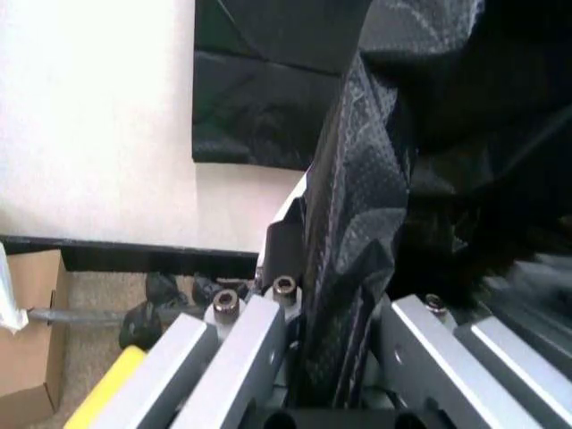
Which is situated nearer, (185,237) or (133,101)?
(133,101)

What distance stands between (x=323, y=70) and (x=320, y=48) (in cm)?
2.2

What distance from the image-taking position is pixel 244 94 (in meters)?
0.399

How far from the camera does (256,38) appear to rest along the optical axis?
0.375 meters

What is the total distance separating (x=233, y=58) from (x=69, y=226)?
35.4cm

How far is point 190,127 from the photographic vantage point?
440mm

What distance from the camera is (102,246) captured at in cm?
50.9

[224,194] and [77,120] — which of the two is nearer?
[77,120]

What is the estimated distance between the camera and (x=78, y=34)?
0.354 m

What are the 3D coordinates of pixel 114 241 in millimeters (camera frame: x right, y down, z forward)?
(-300, 33, 514)

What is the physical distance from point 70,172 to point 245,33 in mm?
306

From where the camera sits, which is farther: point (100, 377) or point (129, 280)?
point (129, 280)

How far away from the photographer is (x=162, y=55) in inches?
15.05

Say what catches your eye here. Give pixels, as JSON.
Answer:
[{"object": "garbage bag", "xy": [357, 196]}]

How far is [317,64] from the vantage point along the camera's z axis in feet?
1.305

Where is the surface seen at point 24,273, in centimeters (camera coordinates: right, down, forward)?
(-38.7, 6.3, 43.0)

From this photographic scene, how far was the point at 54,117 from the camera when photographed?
392 millimetres

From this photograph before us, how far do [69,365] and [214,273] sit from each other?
0.247m
